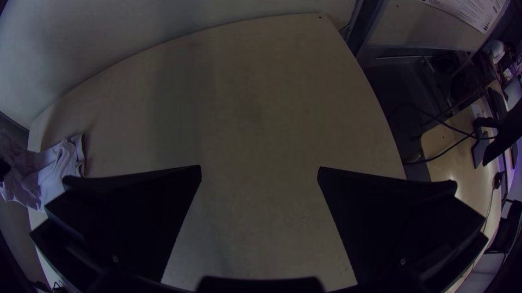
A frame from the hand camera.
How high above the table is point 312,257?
Its height is 0.0 inches.
